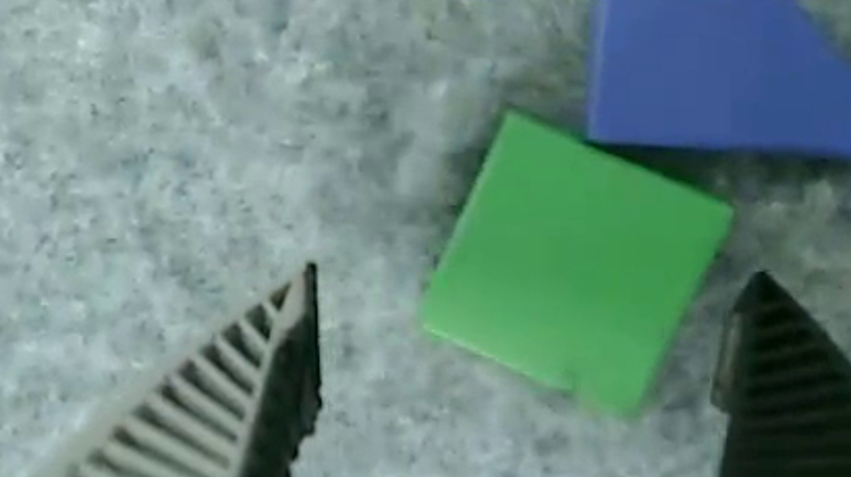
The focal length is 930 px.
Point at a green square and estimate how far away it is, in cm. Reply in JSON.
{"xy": [573, 266], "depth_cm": 13.7}
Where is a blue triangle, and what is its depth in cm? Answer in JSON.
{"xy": [710, 59], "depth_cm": 13.2}
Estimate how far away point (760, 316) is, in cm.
11.9
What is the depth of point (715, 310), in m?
0.146
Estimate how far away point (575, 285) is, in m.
0.137
